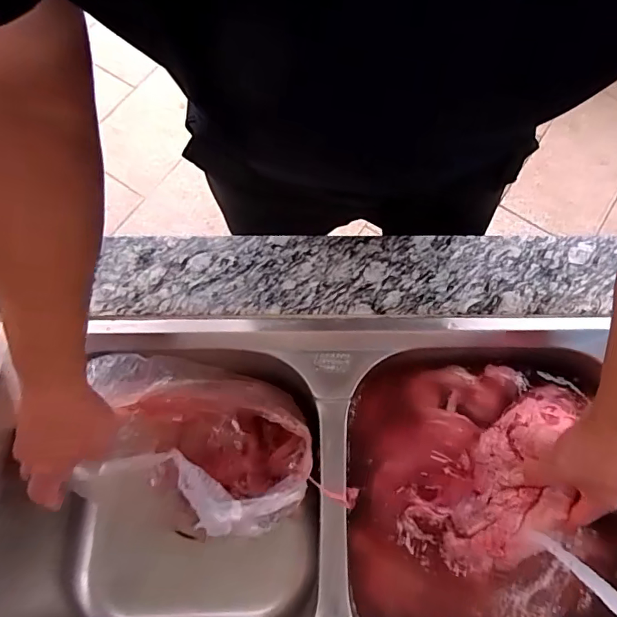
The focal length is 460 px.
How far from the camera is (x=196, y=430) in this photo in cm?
62.8

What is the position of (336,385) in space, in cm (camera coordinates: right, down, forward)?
(3.4, 8.9, 51.5)

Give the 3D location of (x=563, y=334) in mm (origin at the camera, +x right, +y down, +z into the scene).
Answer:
(327, 35, 554)

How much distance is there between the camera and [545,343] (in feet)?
1.83

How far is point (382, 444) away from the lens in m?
0.56

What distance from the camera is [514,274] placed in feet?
1.70

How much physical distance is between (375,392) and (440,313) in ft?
0.46

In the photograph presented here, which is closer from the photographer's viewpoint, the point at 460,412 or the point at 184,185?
the point at 460,412

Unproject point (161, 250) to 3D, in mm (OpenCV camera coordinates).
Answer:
(-167, -65, 553)

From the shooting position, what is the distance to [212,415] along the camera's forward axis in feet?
1.87

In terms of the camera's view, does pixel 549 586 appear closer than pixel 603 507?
No

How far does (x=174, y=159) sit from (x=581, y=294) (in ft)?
4.29

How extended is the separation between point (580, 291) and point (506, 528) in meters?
0.28

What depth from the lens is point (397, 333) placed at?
20.25 inches

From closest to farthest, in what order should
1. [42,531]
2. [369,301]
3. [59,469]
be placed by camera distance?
[59,469] < [369,301] < [42,531]

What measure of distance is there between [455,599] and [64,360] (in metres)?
0.45

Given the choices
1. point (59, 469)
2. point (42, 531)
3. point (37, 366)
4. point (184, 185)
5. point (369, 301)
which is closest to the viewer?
point (37, 366)

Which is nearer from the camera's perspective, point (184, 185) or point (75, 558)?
point (75, 558)

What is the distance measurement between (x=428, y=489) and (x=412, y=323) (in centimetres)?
19.2

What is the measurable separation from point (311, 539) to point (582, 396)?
1.293 ft

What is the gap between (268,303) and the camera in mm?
524

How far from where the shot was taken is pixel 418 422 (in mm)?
549

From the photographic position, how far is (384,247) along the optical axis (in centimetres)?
53.9
